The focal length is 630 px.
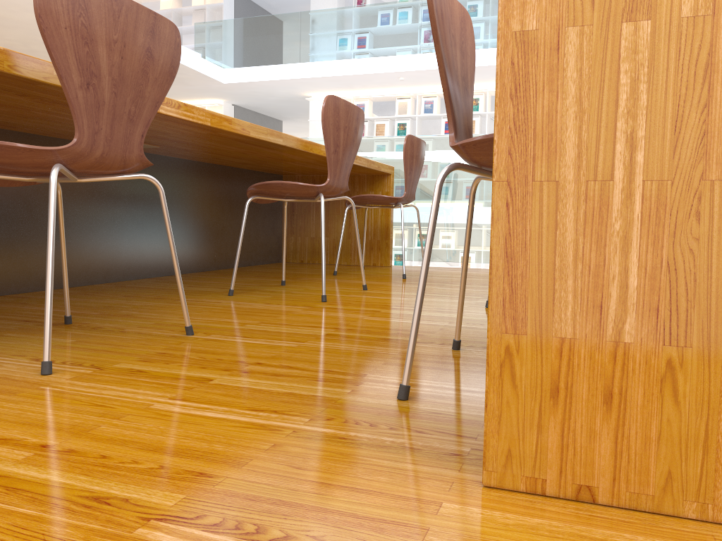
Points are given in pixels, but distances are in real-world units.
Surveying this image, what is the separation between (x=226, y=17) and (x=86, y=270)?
31.5 ft

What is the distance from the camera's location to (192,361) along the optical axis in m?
1.18

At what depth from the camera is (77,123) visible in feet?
3.77

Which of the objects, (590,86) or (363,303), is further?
(363,303)

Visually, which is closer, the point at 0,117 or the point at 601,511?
the point at 601,511

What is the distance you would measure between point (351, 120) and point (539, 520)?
185 centimetres

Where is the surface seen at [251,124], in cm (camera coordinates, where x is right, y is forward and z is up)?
(-38, 218, 51)

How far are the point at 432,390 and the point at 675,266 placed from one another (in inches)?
20.2

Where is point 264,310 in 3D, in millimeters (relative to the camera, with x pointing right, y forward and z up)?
(-290, 1871, -119)

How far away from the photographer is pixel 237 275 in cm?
301

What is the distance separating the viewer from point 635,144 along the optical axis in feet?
1.87

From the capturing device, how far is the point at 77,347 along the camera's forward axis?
129 cm

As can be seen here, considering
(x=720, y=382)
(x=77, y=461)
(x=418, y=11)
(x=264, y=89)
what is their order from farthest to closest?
1. (x=264, y=89)
2. (x=418, y=11)
3. (x=77, y=461)
4. (x=720, y=382)

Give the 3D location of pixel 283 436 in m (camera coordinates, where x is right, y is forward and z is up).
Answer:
(-0.10, 0.78, -0.21)

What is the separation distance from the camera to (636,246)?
1.89 ft

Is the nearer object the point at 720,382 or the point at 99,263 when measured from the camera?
the point at 720,382

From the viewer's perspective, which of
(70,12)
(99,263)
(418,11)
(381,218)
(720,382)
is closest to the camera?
(720,382)

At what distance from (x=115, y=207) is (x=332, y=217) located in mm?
1547

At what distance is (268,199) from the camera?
2.40 meters

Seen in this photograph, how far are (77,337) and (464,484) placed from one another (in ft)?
3.49

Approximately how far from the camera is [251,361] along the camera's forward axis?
1.20m

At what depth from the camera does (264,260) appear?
12.5ft

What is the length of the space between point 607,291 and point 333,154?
65.7 inches
